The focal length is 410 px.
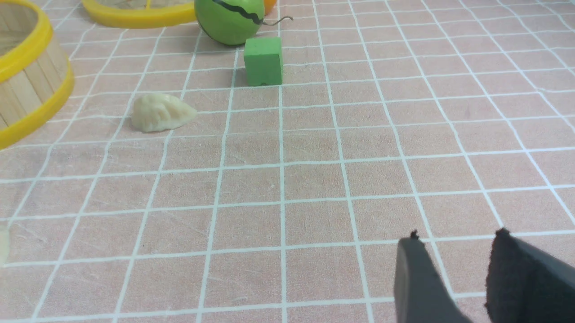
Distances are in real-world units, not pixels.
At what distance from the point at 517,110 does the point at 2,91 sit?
441 millimetres

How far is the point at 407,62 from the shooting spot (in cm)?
43.3

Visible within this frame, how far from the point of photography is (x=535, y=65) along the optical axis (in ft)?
1.36

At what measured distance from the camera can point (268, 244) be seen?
27.0 centimetres

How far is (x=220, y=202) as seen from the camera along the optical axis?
11.82 inches

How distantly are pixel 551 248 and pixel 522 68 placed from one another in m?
0.23

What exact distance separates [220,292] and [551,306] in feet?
0.64

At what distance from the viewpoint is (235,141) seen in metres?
0.35

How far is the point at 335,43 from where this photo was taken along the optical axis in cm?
47.3

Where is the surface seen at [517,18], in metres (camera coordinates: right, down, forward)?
(0.280, -0.174, 0.496)

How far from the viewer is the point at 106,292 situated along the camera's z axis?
251mm

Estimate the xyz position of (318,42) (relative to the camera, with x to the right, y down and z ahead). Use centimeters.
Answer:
(3.7, -14.0, 48.0)

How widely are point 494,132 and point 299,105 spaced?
0.17 meters

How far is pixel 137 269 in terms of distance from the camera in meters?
0.26

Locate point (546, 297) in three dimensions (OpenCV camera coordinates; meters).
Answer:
(0.054, 0.028, 0.083)

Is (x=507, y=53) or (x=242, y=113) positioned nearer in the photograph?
(x=242, y=113)

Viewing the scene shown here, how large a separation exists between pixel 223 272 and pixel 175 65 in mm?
276

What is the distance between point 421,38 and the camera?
47.2cm

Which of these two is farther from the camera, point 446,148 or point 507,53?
point 507,53

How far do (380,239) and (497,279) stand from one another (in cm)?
16.5

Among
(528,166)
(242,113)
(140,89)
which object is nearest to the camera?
(528,166)

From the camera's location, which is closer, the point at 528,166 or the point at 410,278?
the point at 410,278

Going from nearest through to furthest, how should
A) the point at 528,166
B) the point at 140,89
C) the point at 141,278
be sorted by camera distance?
the point at 141,278 → the point at 528,166 → the point at 140,89
